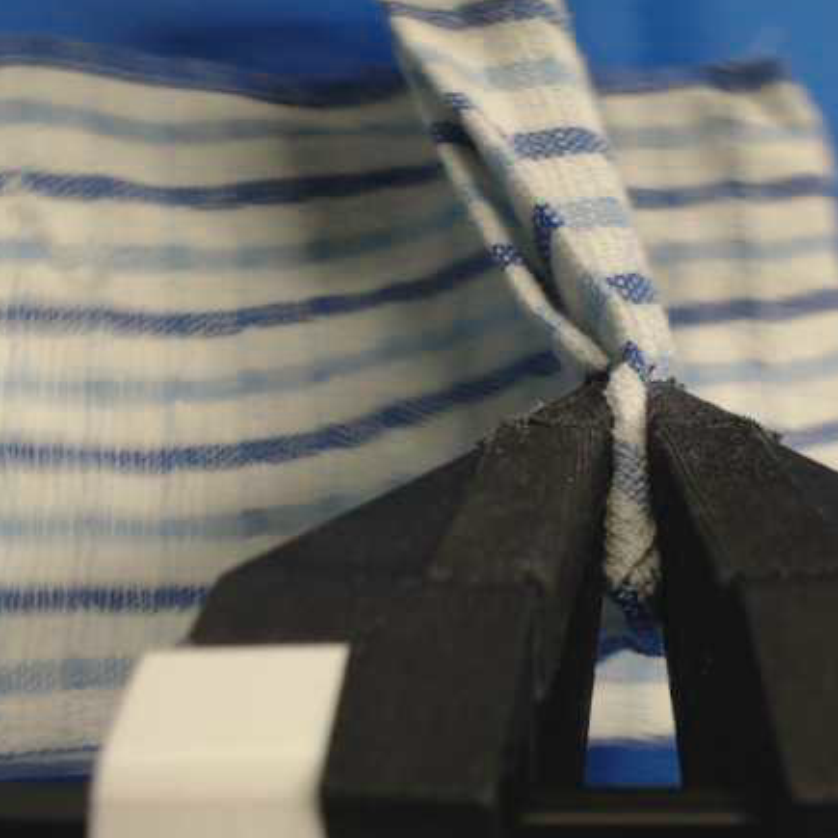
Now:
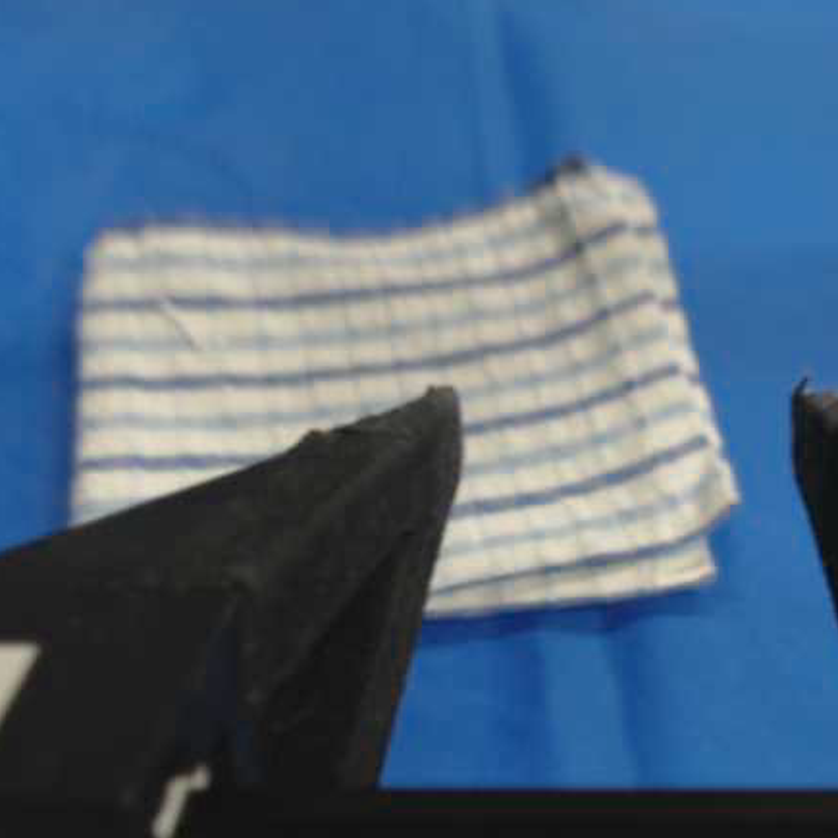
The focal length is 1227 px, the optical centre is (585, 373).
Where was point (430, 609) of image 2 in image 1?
hidden
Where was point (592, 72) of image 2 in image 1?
out of view
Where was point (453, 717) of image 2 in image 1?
out of view
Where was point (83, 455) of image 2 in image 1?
out of view
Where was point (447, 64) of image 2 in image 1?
out of view
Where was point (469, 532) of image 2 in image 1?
hidden
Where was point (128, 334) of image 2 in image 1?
out of view
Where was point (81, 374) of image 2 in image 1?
out of view
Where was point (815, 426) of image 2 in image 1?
on the gripper
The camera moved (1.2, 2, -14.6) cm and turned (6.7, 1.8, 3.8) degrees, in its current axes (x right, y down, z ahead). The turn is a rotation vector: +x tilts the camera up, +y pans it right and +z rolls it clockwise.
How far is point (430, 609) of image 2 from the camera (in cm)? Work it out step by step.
Same point in image 1: hidden, so can't triangulate
Depth by eye: about 33.9 cm
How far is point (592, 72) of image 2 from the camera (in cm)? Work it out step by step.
Same point in image 1: out of view, so can't triangulate
Depth by eye: about 46.7 cm
